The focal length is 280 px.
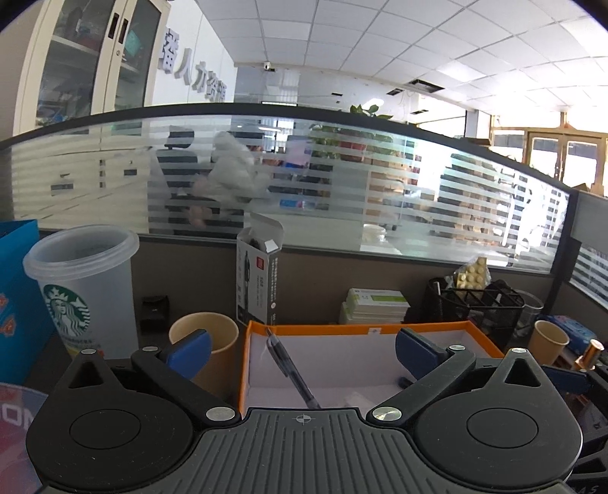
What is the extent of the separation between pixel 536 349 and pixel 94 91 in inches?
52.35

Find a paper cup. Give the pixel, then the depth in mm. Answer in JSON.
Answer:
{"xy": [222, 363], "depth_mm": 271}

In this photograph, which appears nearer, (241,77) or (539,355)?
(539,355)

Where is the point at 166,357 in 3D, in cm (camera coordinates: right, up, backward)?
(-5.0, -3.4, -8.9)

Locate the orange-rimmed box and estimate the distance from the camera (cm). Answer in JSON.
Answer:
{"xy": [380, 328], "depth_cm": 31.1}

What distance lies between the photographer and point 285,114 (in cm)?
37.6

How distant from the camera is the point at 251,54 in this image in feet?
11.20

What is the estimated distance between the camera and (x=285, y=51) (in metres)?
3.28

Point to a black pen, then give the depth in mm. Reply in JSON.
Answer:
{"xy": [291, 371], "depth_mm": 264}

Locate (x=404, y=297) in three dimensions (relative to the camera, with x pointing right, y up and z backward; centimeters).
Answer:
(17.8, -6.3, -48.1)

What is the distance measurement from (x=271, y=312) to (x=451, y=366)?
1.159 ft

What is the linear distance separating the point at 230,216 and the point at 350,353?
0.27 meters

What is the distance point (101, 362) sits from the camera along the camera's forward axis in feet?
0.24

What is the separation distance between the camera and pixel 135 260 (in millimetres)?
436

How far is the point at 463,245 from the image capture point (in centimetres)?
46.3

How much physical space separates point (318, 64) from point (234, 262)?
4.63 metres

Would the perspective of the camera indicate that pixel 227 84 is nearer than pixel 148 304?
No

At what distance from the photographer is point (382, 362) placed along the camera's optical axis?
1.091 ft

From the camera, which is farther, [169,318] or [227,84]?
[227,84]

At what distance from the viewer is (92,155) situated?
373mm
